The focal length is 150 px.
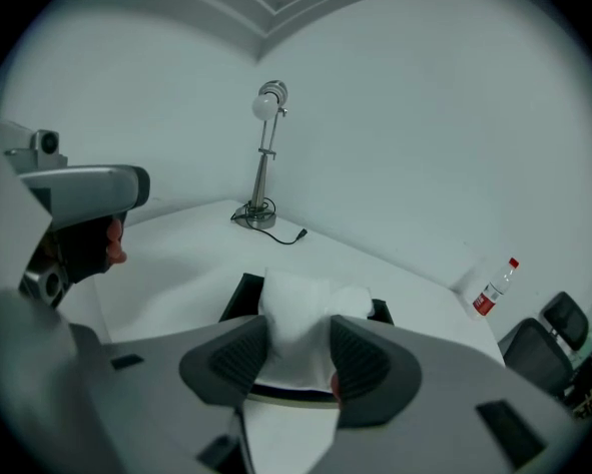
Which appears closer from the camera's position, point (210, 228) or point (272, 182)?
point (210, 228)

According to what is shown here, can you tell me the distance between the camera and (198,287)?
0.259 meters

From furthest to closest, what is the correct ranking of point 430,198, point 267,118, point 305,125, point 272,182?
point 272,182 > point 305,125 > point 430,198 > point 267,118

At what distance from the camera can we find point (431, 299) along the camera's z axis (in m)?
0.352

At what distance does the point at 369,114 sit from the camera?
0.381m

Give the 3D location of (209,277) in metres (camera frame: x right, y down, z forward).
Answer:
(-0.181, 0.084, 0.287)

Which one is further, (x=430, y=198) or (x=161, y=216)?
(x=161, y=216)

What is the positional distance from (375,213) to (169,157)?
754 mm

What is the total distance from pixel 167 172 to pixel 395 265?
2.941ft

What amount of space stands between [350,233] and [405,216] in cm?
19.9

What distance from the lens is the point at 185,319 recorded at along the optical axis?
19.8 cm

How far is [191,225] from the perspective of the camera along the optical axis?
43.3 cm

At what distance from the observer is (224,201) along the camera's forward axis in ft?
2.188

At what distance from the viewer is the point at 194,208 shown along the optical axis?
0.542 meters

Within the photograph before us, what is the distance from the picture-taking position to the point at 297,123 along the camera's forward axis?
1.646 ft

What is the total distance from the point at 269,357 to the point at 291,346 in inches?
0.82

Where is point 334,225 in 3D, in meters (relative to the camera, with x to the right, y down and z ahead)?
(0.144, -0.042, 0.562)

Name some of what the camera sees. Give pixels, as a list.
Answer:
- tissue (298, 301)
